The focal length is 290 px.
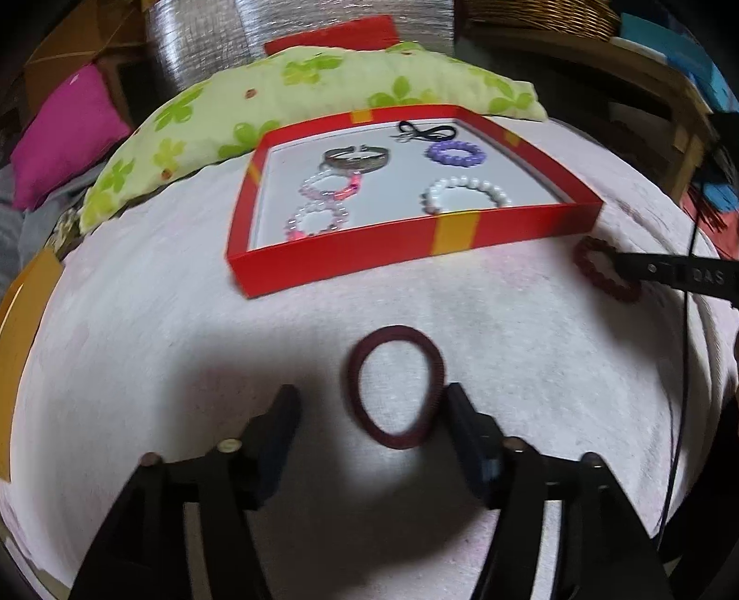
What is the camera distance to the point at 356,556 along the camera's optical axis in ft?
0.255

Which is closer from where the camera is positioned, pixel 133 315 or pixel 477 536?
pixel 477 536

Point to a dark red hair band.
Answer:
(395, 386)

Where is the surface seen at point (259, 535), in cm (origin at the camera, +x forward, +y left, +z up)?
(8.2, 4.6, -9.6)

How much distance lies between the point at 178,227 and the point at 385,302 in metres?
0.227

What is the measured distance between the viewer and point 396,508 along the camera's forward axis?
89mm

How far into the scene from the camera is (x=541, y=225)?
0.528 feet

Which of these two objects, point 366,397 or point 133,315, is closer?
point 366,397

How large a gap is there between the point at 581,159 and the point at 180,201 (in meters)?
0.549

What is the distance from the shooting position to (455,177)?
209 millimetres

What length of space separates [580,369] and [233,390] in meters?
0.174

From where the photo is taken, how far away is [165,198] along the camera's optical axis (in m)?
0.303

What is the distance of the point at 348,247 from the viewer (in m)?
0.149

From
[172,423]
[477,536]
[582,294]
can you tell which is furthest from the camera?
[582,294]

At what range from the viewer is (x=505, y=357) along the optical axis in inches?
4.81

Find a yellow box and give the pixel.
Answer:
(15, 332)

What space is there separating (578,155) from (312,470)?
50.2 centimetres

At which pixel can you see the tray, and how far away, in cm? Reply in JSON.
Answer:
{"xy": [416, 241], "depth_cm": 15.5}

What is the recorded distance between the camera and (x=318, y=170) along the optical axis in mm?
251

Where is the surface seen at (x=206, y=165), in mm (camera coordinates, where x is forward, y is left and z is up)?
(350, 246, 208)
